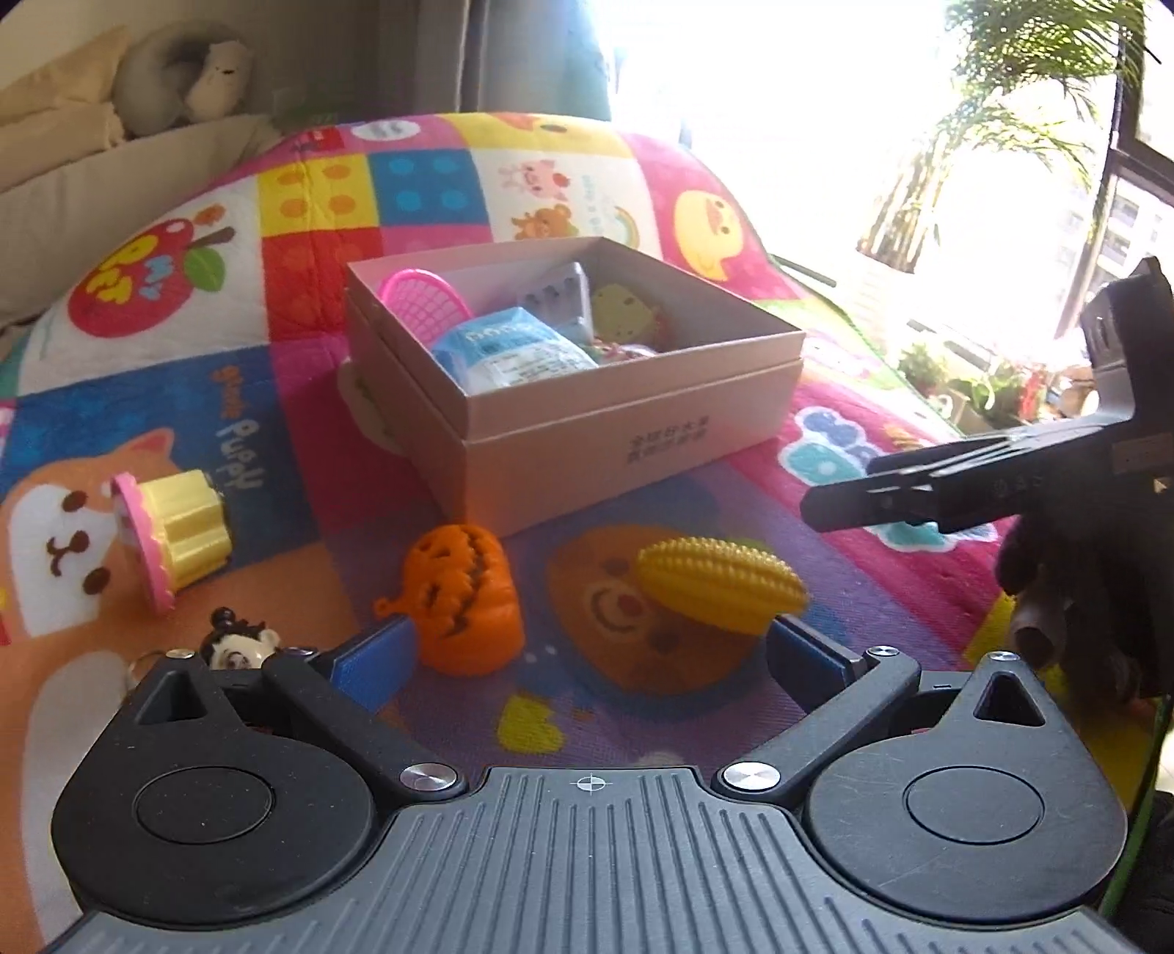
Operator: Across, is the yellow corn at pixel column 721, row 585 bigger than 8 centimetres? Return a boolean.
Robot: False
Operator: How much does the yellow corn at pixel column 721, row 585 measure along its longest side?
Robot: 6.7 centimetres.
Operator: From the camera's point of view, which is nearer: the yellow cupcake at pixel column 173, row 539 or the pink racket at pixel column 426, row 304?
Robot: The yellow cupcake.
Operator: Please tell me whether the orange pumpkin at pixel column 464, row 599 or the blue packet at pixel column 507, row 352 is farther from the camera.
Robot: The blue packet.
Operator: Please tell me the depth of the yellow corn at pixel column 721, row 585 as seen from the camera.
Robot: 18.5 centimetres.
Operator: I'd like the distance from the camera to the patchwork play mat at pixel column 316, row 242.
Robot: 35.5 centimetres.
